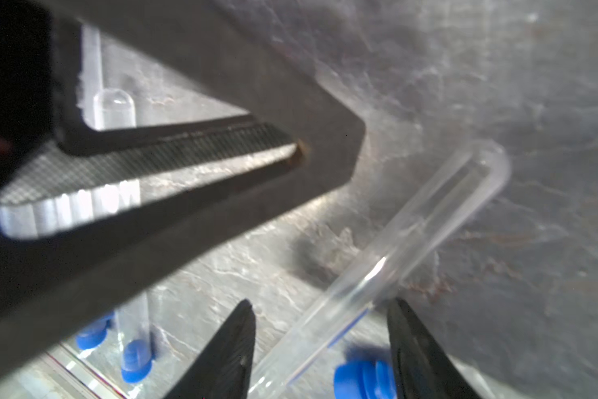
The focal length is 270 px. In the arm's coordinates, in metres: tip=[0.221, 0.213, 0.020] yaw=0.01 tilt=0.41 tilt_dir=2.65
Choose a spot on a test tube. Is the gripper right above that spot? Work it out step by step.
Test tube: at (472, 177)
Going straight down, the gripper lands at: (332, 294)
Error right in the picture ~ 0.041 m
Error up in the picture ~ 0.050 m
Picture right, in the arm's axes = (cos(yaw), sin(yaw)) = (cos(0.01), sin(0.01)) = (1.000, 0.010)
Picture up, in the arm's axes = (-sin(yaw), cos(yaw)) = (-0.010, 1.000)
Move = error right * picture right + error up * picture up = 0.041 * (1.000, 0.010) + 0.050 * (-0.010, 1.000) = (0.041, 0.050) m
Goal = tip + move = (0.221, 0.213) + (0.041, 0.050) = (0.262, 0.263) m
Distance to move = sqrt(0.041**2 + 0.050**2) = 0.065 m
Lined up (within 0.02 m)? 0.065 >= 0.02, so no
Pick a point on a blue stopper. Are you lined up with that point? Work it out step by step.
Blue stopper: at (136, 359)
Going straight down, the gripper lands at: (332, 294)
Error right in the picture ~ -0.117 m
Error up in the picture ~ -0.071 m
Picture right, in the arm's axes = (cos(yaw), sin(yaw)) = (cos(0.01), sin(0.01)) = (1.000, 0.010)
Picture up, in the arm's axes = (-sin(yaw), cos(yaw)) = (-0.010, 1.000)
Move = error right * picture right + error up * picture up = -0.117 * (1.000, 0.010) + (-0.071) * (-0.010, 1.000) = (-0.116, -0.072) m
Goal = tip + move = (0.221, 0.213) + (-0.116, -0.072) = (0.105, 0.141) m
Distance to move = sqrt((-0.116)**2 + (-0.072)**2) = 0.137 m
Lined up (within 0.02 m)? 0.137 >= 0.02, so no
